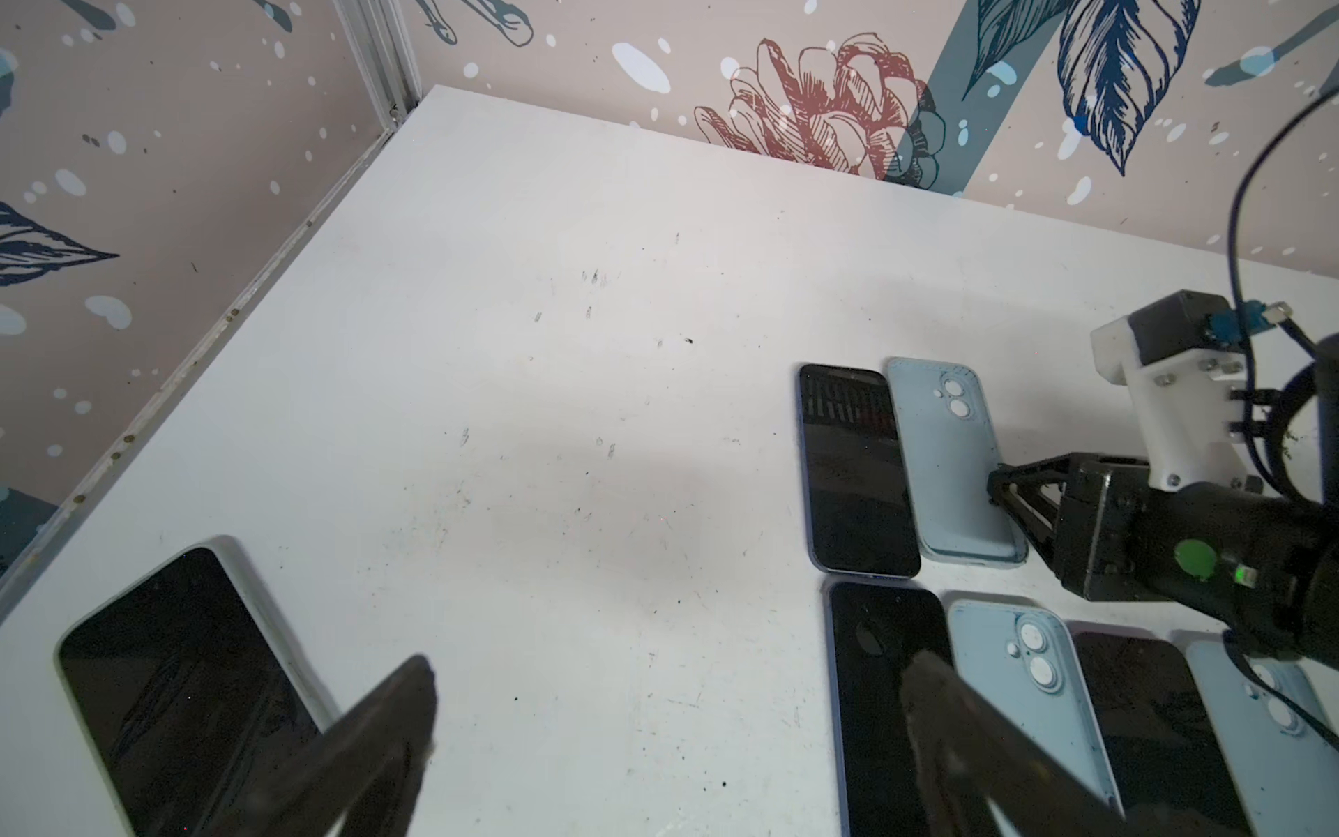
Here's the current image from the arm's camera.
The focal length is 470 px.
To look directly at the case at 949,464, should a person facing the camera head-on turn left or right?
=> left
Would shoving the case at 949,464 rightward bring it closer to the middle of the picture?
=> no
